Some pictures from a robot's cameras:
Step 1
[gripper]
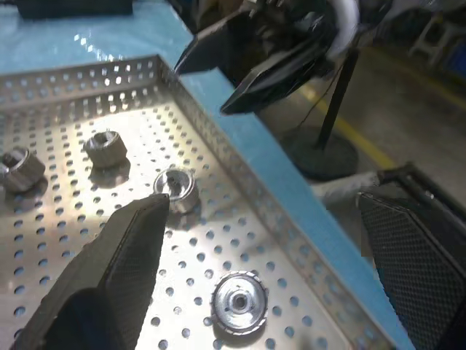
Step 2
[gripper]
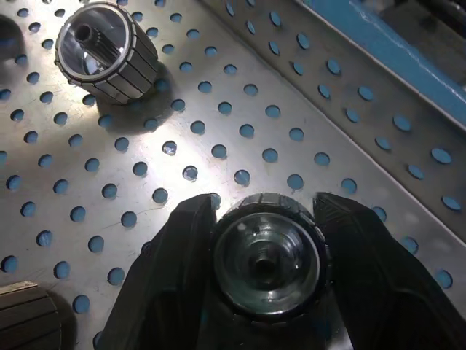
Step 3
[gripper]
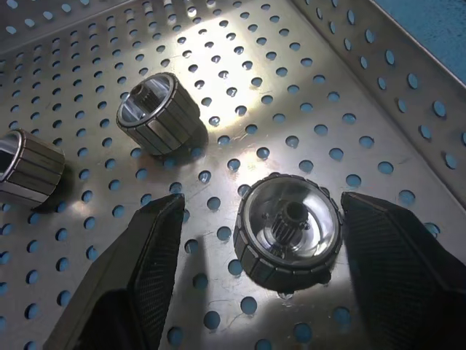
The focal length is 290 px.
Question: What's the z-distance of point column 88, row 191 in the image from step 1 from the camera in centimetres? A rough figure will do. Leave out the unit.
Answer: 25

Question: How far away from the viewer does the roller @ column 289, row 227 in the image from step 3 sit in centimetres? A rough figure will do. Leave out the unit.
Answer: 9

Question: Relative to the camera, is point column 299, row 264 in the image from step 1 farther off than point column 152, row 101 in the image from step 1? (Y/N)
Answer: N

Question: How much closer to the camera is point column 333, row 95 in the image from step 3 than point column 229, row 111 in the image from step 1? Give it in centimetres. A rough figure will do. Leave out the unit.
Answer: 5

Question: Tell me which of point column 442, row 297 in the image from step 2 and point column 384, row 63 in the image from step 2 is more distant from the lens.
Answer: point column 384, row 63 in the image from step 2

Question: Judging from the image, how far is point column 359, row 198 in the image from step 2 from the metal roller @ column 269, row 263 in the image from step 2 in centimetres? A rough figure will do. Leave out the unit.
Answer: 5

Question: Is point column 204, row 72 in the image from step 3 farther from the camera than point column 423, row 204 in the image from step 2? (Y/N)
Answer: Y

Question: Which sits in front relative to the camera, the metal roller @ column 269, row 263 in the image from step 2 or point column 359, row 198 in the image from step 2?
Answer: metal roller @ column 269, row 263 in the image from step 2

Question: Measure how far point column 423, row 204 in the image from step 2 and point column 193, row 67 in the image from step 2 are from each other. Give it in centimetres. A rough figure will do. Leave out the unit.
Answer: 11

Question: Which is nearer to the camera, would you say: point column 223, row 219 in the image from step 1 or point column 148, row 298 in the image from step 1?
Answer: point column 148, row 298 in the image from step 1

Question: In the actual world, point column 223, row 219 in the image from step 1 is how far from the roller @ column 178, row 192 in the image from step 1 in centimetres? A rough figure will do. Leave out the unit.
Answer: 4

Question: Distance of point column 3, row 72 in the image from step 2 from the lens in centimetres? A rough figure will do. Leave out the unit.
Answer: 14

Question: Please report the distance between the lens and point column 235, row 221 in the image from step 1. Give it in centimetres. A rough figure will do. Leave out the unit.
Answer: 24

